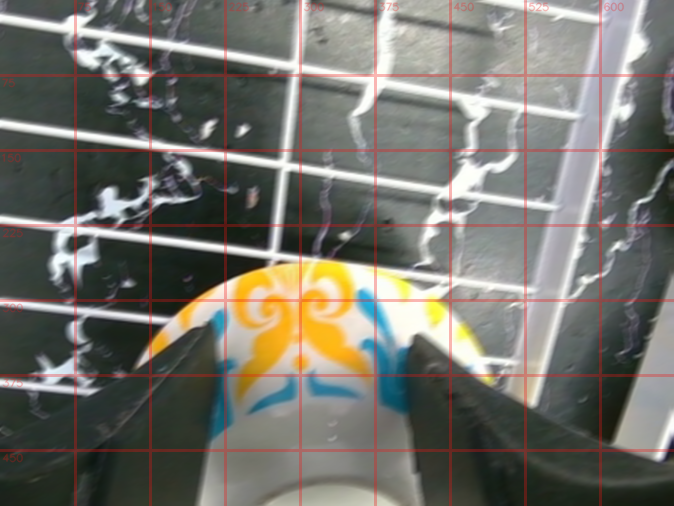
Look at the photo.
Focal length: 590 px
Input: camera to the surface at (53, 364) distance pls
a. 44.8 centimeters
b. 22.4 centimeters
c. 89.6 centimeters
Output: b
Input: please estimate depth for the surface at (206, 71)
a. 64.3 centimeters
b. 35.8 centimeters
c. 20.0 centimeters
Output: c
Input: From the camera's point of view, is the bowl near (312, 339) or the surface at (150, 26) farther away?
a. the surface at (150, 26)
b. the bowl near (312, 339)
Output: a
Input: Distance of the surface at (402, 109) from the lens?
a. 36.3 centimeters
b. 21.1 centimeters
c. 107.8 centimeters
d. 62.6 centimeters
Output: b
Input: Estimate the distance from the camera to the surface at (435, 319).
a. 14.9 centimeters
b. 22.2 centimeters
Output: a
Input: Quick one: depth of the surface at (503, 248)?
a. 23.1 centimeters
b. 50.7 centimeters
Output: a
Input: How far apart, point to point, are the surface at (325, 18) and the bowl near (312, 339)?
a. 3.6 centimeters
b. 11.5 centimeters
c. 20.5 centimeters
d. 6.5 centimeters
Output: b
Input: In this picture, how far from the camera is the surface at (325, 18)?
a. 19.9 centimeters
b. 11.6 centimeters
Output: a
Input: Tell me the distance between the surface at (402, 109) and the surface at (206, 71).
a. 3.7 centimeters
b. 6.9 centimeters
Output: b
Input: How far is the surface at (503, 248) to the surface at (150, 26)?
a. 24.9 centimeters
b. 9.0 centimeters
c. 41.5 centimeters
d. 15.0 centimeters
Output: d
